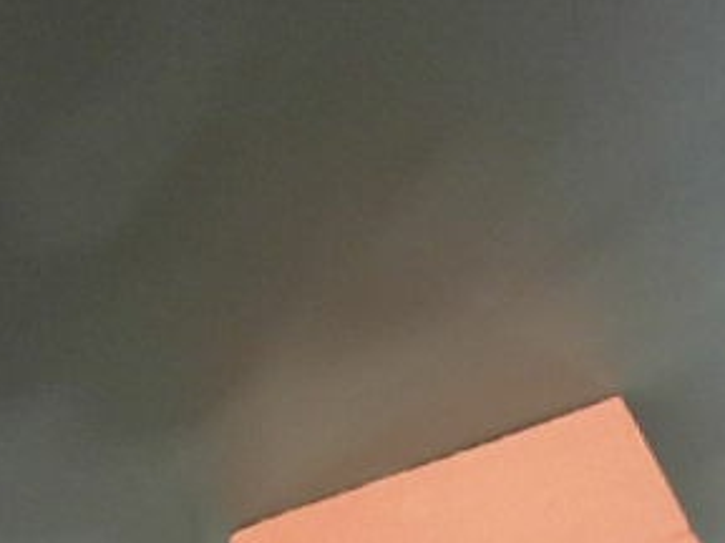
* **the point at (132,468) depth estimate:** 15.8cm.
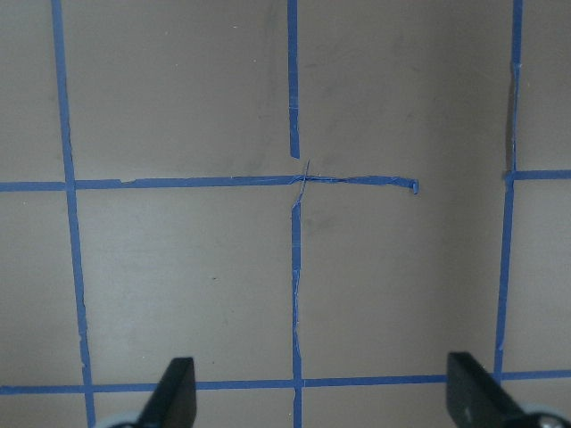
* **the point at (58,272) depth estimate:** 46.5cm.
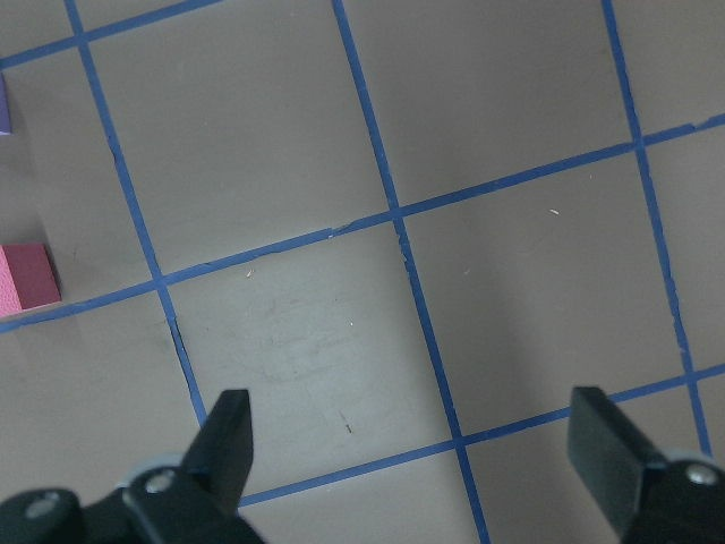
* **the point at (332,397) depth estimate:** 52.7cm.
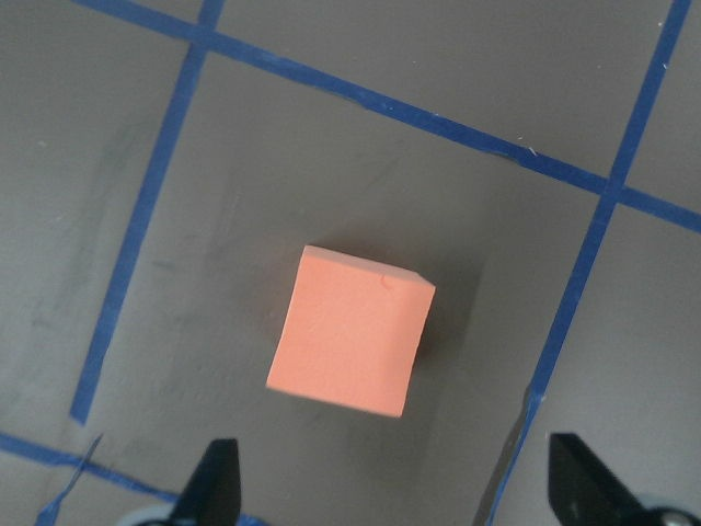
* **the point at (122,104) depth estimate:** 26.3cm.
